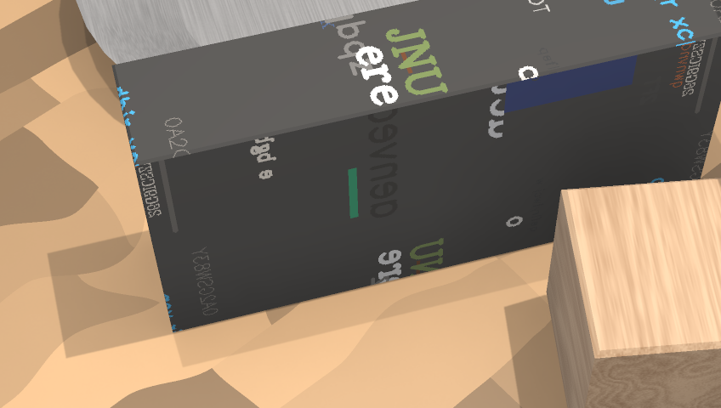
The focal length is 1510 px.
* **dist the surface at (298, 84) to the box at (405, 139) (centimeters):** 3.5
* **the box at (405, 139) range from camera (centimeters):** 43.0
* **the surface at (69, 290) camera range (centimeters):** 48.7
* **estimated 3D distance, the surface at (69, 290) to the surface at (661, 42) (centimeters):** 20.2
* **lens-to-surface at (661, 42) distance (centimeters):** 42.9
